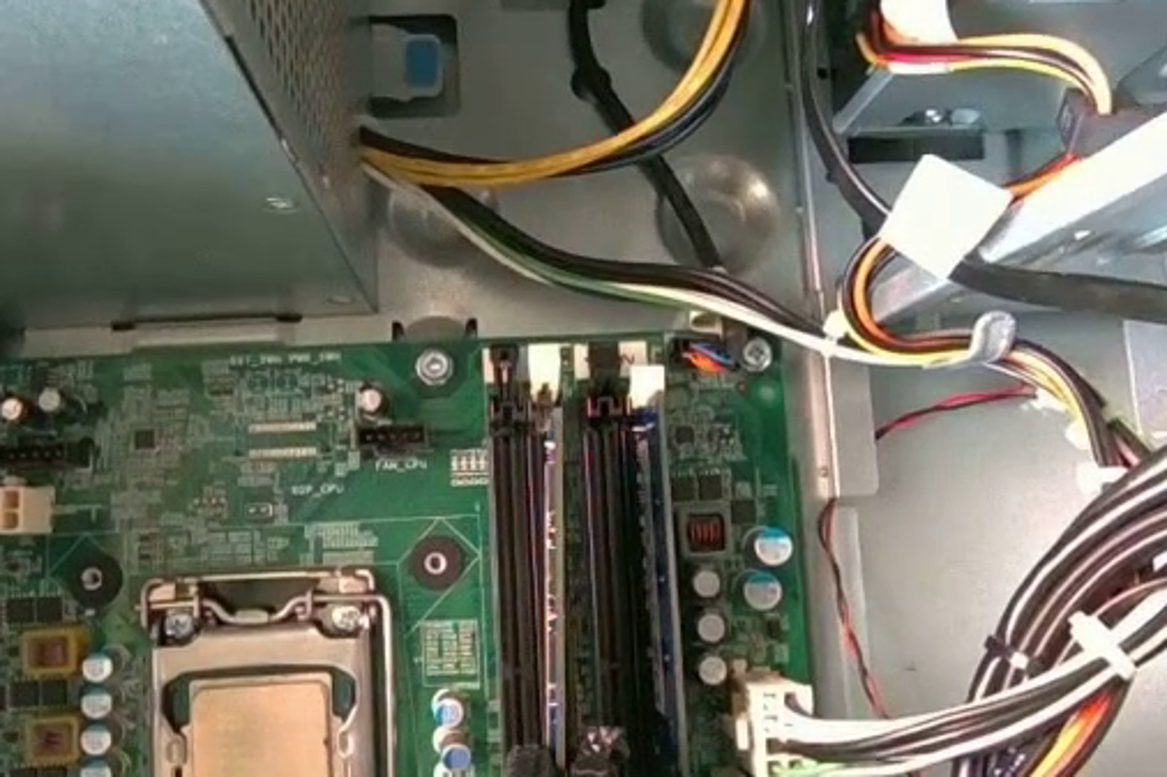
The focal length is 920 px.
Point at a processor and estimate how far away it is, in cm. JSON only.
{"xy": [259, 755], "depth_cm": 19.1}
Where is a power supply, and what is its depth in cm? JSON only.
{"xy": [26, 91], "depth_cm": 10.1}
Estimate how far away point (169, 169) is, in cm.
12.5
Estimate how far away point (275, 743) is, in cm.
19.1
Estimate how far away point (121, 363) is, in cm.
20.5
